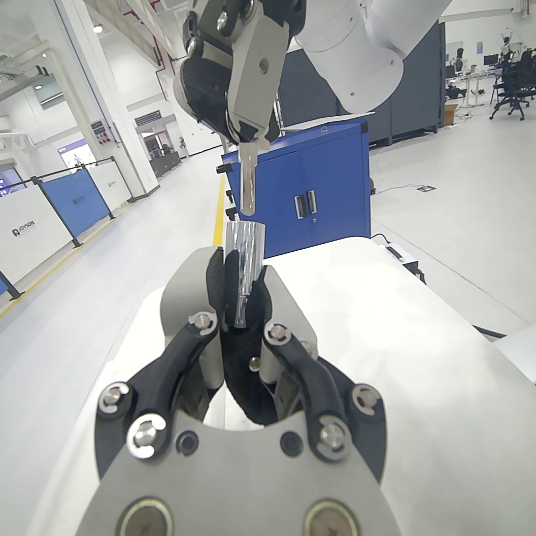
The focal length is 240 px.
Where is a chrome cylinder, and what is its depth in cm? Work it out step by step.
Pixel: (244, 237)
Opposite edges: (241, 327), (246, 221)
Size in the image = √((246 − 241)² + (327 − 221)²) = 106 px
Physical size ≈ 5.0 cm
Depth = focal length × physical size / size in the image = 240 × 5.0 / 106 = 11.3 cm
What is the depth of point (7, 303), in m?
2.62
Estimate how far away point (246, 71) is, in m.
0.10
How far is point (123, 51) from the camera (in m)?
5.65
